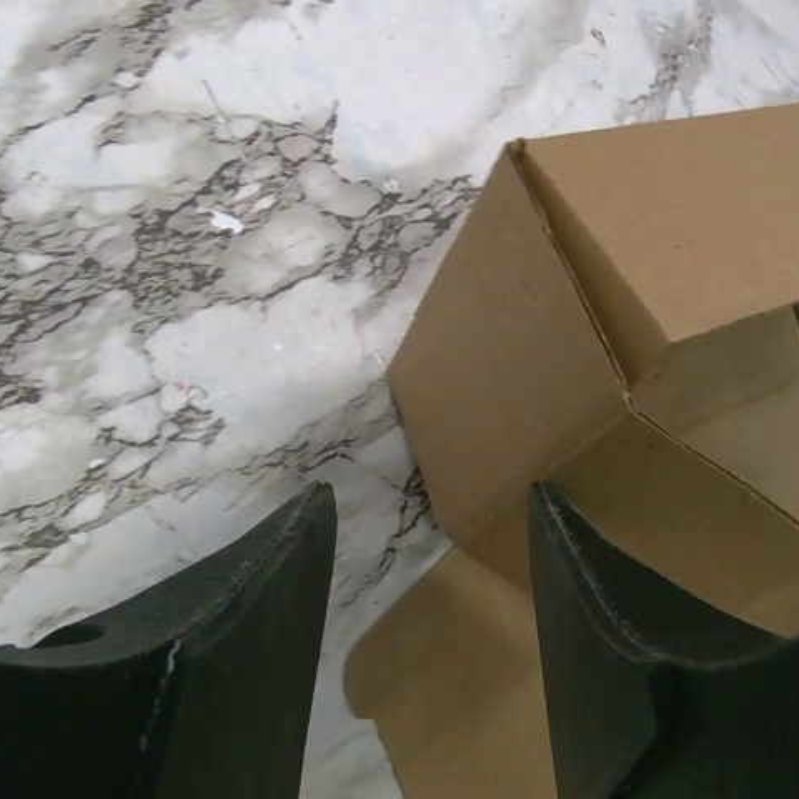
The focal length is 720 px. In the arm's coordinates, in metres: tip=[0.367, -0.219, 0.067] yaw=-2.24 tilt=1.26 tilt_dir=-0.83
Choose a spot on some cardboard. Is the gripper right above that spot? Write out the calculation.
Cardboard: pixel (676, 248)
Where the gripper would land: (351, 538)
Error right in the picture ≈ 0.024 m
Error up in the picture ≈ 0.037 m
Picture right, in the arm's axes = (cos(yaw), sin(yaw)) = (cos(-2.24), sin(-2.24)) = (-0.620, -0.784)
Picture up, in the arm's axes = (-sin(yaw), cos(yaw)) = (0.784, -0.620)
Move = error right × picture right + error up × picture up = 0.024 × (-0.620, -0.784) + 0.037 × (0.784, -0.620) = (0.014, -0.042) m
New position = tip + move = (0.367, -0.219) + (0.014, -0.042) = (0.381, -0.261) m
Distance to move = √(0.014² + (-0.042)²) = 0.044 m
Lined up (within 0.02 m)? 0.044 ≥ 0.02, so no
